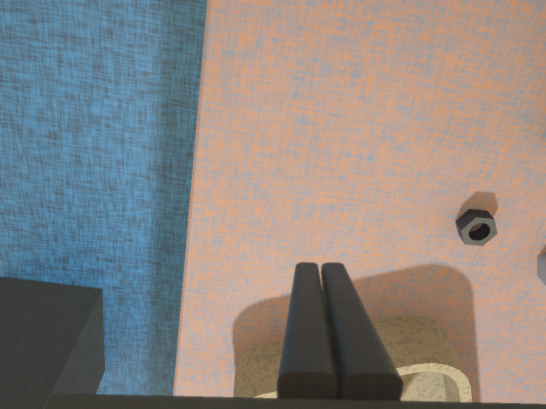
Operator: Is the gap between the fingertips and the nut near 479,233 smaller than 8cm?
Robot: Nope.
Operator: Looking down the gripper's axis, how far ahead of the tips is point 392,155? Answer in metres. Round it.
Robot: 0.12m.
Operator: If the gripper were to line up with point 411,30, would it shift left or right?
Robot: Right.
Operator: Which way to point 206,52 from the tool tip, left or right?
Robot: Left.
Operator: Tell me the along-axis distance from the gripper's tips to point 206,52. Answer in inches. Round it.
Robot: 5in.
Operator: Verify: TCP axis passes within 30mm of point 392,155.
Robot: Nope.
